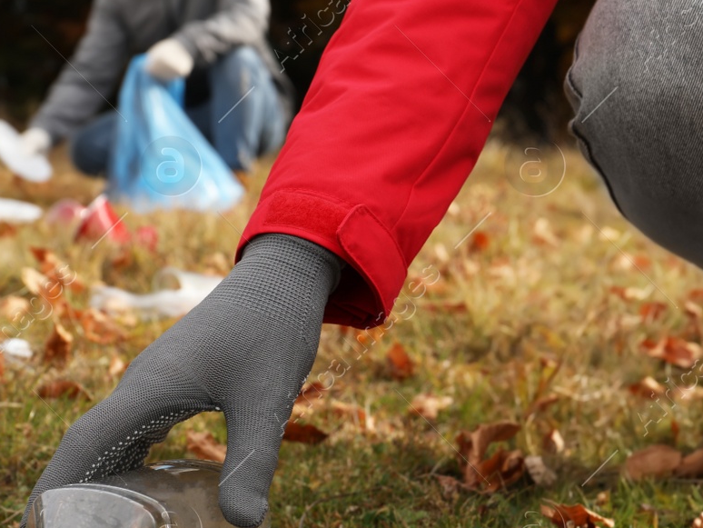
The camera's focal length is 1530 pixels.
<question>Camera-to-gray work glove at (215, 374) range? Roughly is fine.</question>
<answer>92 cm</answer>
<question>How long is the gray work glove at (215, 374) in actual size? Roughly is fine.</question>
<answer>25 cm</answer>
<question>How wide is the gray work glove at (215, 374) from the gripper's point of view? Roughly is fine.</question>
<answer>10 cm</answer>
